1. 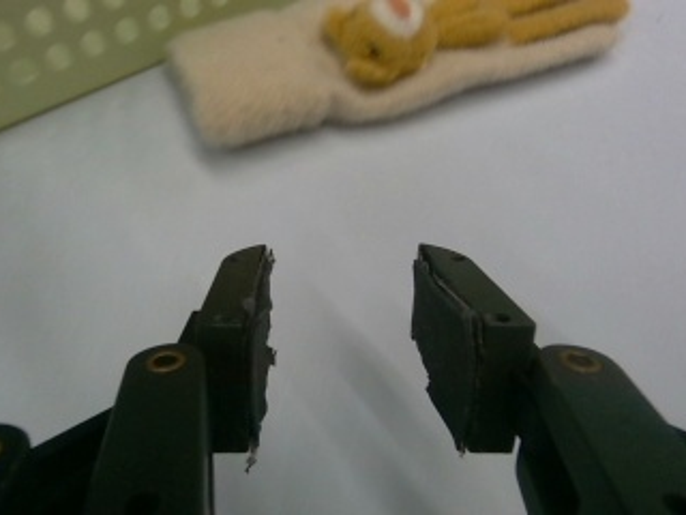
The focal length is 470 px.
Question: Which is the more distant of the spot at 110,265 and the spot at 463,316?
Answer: The spot at 110,265.

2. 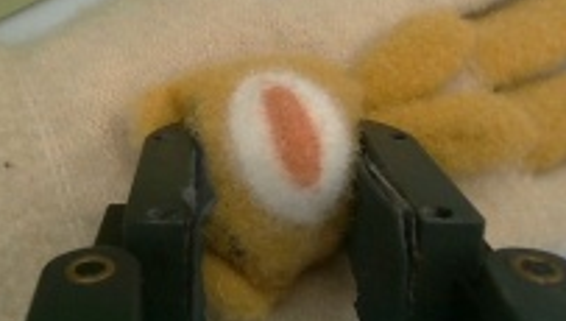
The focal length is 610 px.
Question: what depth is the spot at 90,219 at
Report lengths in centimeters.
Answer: Approx. 9.3 centimeters.

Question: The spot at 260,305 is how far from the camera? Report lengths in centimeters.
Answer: Approx. 9.0 centimeters.

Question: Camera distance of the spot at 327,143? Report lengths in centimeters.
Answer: Approx. 8.9 centimeters.

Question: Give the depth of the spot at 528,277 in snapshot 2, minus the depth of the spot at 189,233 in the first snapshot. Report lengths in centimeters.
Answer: -9.7 centimeters.

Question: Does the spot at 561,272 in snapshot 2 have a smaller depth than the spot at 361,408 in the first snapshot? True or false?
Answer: True.

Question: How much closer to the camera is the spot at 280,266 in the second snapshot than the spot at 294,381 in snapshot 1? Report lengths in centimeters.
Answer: 5.1 centimeters.

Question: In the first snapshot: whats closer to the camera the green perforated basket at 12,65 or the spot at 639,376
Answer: The spot at 639,376.

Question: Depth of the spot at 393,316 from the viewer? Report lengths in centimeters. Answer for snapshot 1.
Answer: Approx. 15.2 centimeters.

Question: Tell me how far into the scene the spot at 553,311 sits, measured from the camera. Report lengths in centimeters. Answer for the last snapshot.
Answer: Approx. 6.3 centimeters.

